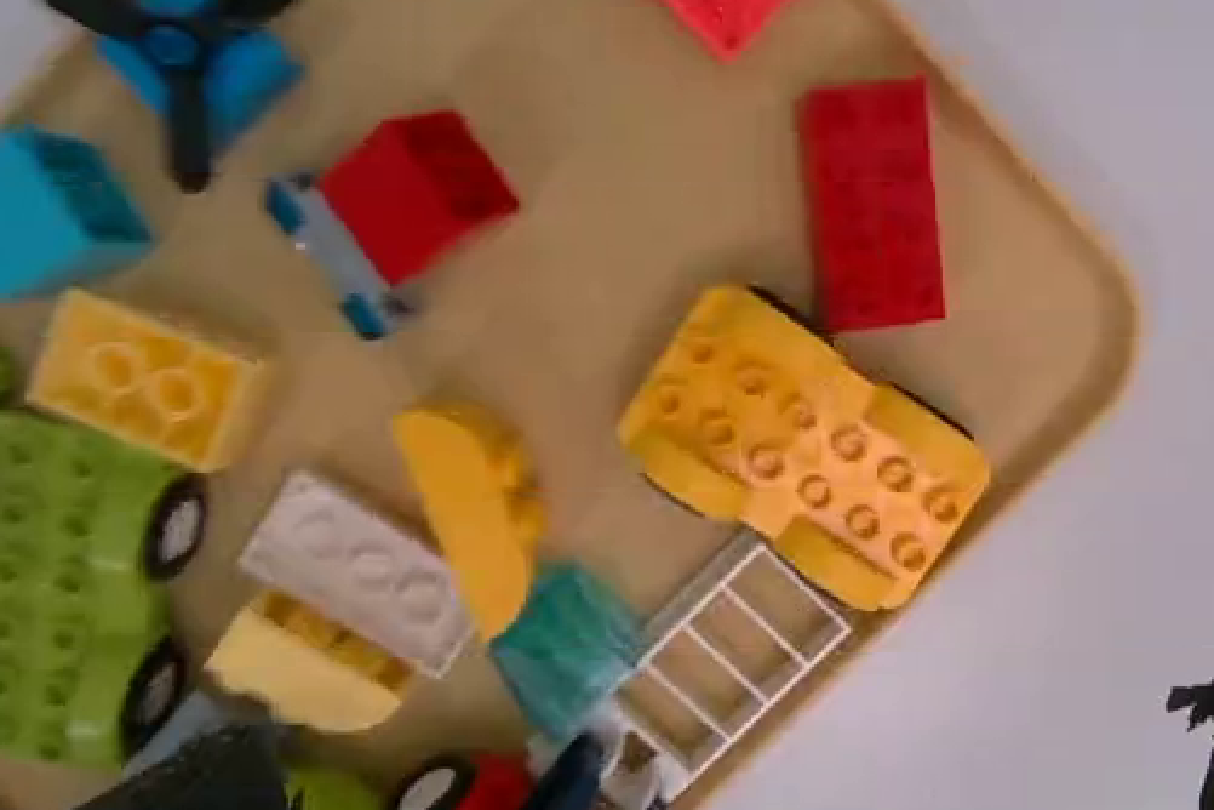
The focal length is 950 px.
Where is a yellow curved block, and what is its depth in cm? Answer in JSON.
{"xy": [471, 512], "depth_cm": 24.5}
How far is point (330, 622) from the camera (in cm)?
26.3
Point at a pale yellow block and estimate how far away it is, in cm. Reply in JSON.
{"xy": [313, 660], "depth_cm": 24.8}
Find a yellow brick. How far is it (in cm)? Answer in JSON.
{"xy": [149, 379], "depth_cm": 24.1}
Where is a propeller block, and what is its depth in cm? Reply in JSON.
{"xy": [199, 49], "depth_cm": 22.8}
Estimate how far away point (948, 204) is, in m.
0.271
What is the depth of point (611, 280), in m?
0.269
